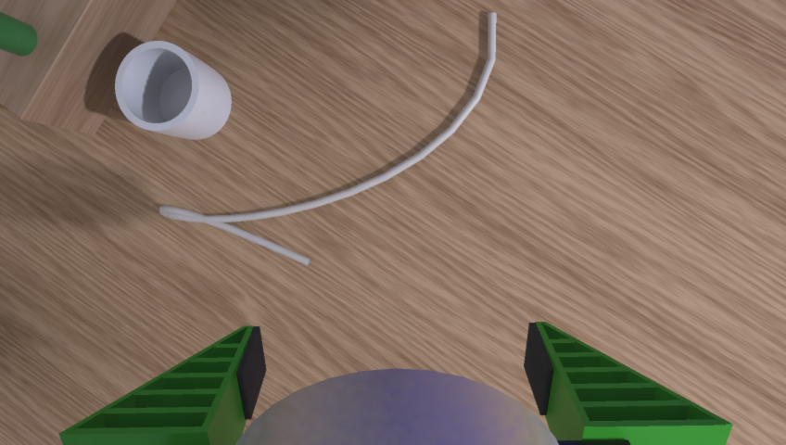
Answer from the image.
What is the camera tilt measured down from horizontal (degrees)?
83

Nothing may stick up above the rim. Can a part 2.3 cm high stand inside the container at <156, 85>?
yes

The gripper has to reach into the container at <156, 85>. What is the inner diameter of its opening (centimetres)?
3.7

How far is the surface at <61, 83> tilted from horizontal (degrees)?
90

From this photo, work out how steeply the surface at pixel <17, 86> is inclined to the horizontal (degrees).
0

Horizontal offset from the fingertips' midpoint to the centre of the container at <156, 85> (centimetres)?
16.5

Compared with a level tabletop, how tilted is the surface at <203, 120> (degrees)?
89

